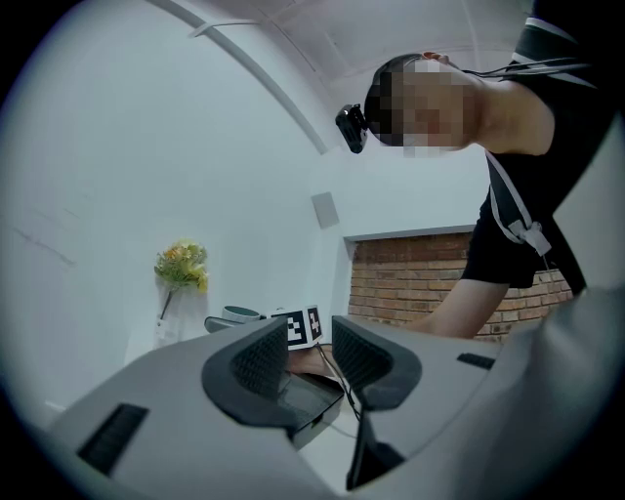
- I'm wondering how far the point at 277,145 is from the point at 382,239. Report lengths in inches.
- The distance is about 34 inches.
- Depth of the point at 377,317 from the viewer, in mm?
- 773 millimeters, roughly.
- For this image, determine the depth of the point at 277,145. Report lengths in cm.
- Its depth is about 72 centimeters.
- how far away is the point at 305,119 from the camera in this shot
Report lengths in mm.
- Around 852 millimeters.
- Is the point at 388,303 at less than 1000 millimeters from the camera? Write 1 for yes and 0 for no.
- 1
